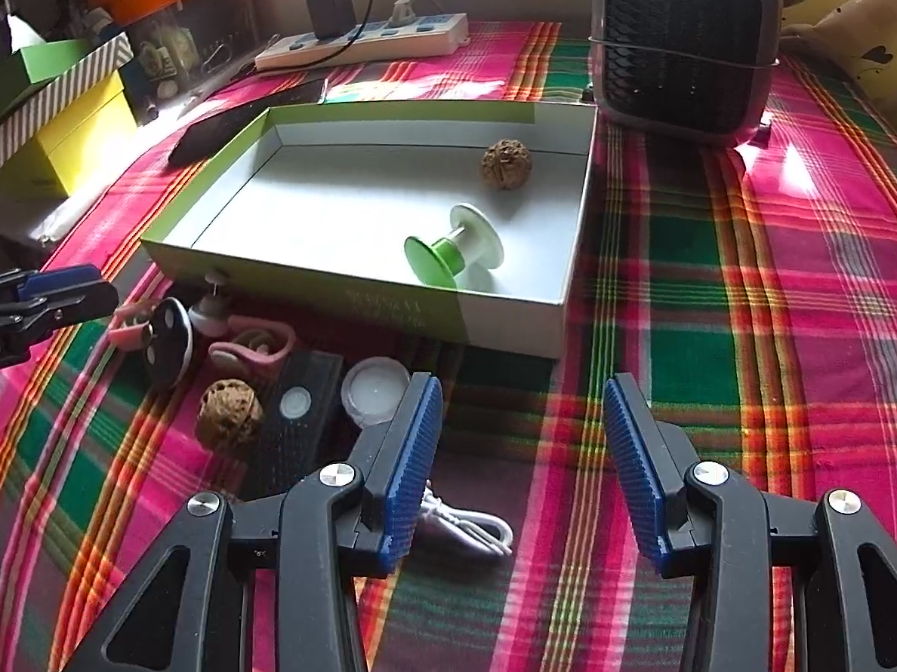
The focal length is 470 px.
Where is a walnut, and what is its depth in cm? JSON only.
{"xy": [505, 164], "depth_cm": 24.2}
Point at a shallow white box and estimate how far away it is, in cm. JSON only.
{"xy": [515, 314], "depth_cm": 16.5}
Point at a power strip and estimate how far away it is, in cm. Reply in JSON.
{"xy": [364, 42], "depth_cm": 43.0}
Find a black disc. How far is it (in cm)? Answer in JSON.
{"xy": [167, 342], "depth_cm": 17.2}
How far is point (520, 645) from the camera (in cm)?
10.9
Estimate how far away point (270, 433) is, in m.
0.14
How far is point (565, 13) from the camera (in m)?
0.52
